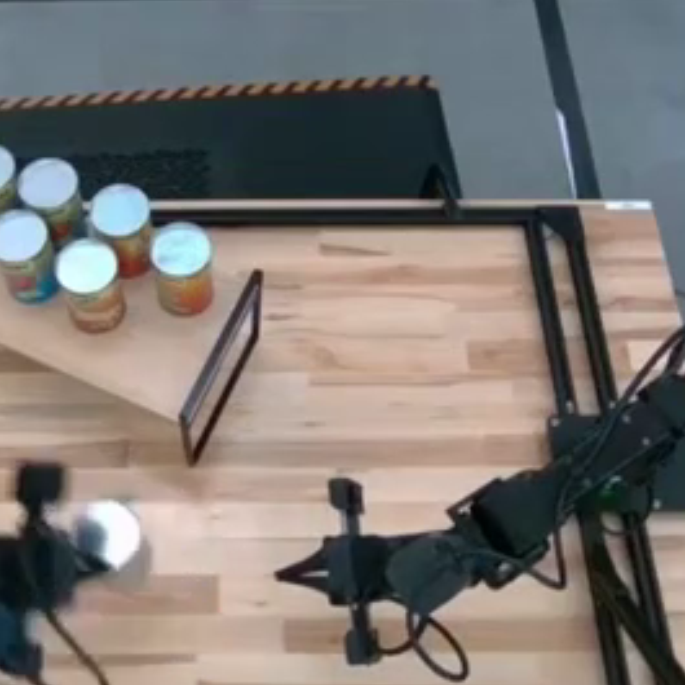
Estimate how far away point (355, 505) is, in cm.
83.8
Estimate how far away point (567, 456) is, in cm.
72.1
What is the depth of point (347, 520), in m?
0.85
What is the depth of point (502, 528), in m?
0.76
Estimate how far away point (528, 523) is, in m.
0.74
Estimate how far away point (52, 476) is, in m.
0.71
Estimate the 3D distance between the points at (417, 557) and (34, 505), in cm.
33.4
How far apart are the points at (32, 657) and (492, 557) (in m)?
0.41
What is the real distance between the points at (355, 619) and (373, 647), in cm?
3.1
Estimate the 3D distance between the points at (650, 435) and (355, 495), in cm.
28.6
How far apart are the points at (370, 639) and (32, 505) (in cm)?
35.0
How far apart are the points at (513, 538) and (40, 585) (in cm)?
42.2
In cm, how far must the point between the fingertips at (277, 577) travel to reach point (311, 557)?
4.9
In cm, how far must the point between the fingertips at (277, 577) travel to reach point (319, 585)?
5.5
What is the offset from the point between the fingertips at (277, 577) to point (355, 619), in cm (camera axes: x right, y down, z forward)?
7.1, 2.1, -6.7
